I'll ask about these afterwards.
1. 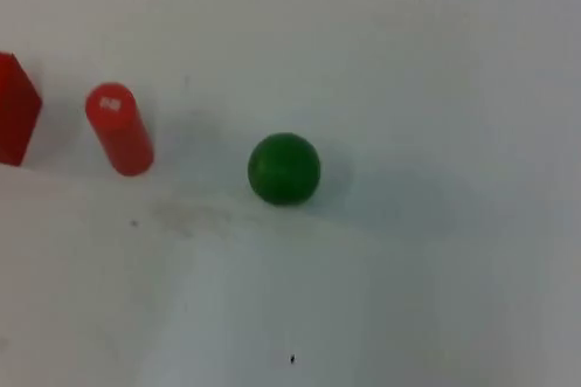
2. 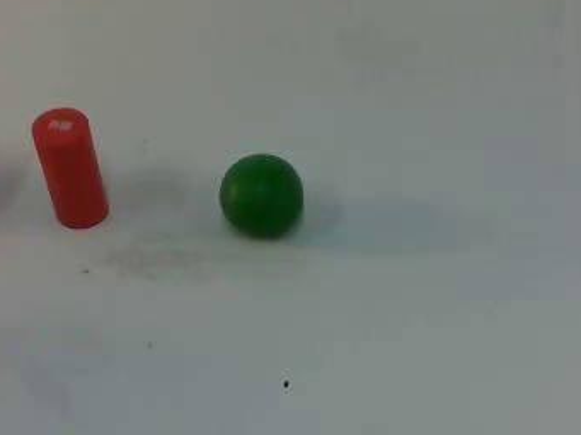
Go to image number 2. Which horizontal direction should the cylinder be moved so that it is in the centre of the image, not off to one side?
right
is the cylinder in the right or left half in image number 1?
left
